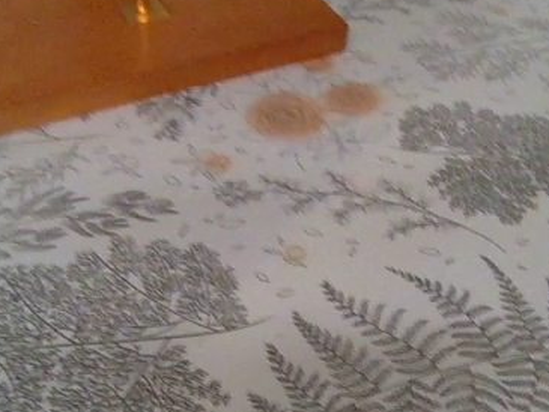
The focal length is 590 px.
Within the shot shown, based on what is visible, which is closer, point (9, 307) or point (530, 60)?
point (9, 307)

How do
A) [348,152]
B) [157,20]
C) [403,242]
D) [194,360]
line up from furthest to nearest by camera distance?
[157,20]
[348,152]
[403,242]
[194,360]

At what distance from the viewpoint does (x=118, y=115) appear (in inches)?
12.20

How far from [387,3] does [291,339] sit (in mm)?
272

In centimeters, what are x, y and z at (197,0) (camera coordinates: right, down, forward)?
(-4.7, -12.4, 36.2)

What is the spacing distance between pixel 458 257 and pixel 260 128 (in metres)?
0.120

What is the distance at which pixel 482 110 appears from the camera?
13.05 inches

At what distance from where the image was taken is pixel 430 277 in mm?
248

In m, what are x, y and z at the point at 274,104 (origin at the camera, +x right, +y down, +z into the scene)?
(0.000, -0.055, 0.324)

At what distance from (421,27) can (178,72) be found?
0.168 m

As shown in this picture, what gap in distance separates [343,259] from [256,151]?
78mm

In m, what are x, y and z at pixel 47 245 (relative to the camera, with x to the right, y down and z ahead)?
(-0.097, 0.017, 0.247)

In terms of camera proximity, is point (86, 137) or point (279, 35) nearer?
point (86, 137)

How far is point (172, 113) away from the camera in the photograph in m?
0.313

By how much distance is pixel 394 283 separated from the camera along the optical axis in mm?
245

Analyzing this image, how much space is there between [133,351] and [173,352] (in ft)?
0.050

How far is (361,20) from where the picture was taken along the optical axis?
0.390 m

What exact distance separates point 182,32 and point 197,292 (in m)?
0.170

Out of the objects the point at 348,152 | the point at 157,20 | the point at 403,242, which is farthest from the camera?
the point at 157,20

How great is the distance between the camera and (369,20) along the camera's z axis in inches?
15.38

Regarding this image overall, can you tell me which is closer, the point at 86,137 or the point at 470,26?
the point at 86,137

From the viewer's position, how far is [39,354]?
0.697 ft

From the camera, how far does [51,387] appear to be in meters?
0.204
